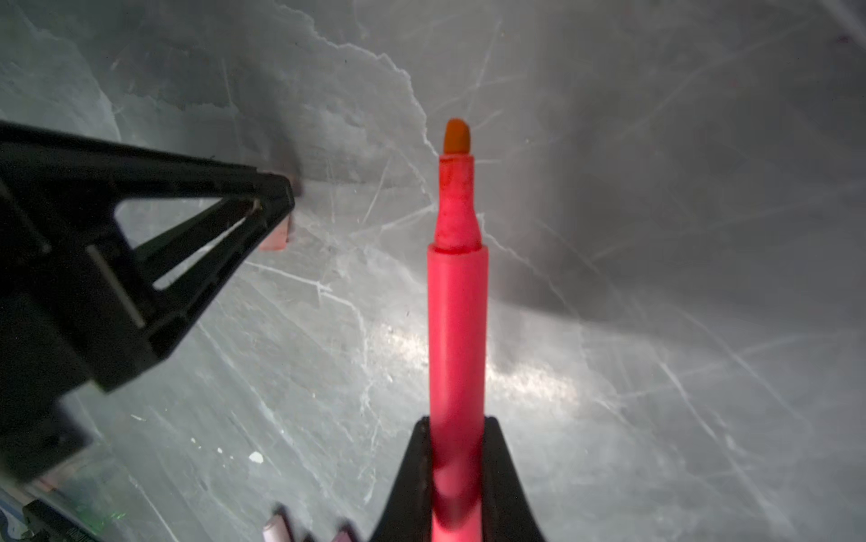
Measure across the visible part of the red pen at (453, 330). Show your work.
Actual size ≈ 1.4 cm
Edges: (429, 330), (485, 330)
Size in pixels = 485 − 429 = 56 px
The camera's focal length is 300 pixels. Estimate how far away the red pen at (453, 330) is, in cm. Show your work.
Distance from the camera = focal length × actual size / size in pixels = 300 × 1.4 / 56 = 7.5 cm
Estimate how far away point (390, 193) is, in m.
0.138
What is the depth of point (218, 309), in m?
0.189
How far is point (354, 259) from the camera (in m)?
0.151
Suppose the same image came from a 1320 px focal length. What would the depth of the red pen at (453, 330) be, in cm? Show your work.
Distance from the camera = focal length × actual size / size in pixels = 1320 × 1.4 / 56 = 33.0 cm
